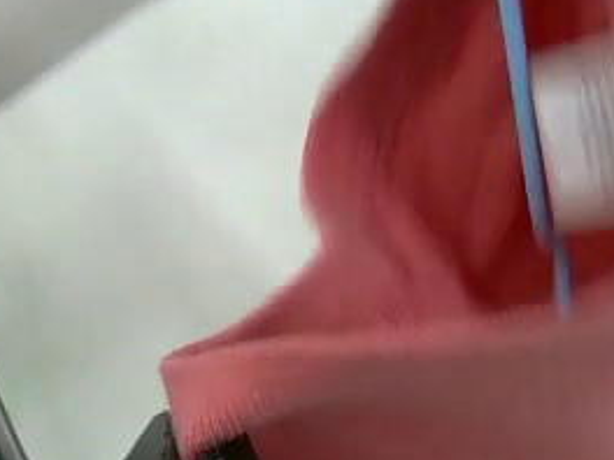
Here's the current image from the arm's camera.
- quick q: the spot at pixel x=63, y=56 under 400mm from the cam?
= no
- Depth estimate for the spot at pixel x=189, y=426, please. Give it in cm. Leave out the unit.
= 12.0
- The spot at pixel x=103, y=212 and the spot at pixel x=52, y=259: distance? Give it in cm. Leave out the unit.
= 4.4
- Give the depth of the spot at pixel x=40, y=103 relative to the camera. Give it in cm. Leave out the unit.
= 68.3
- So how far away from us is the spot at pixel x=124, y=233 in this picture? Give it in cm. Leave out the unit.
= 56.5
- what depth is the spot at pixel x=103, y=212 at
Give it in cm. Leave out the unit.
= 58.4
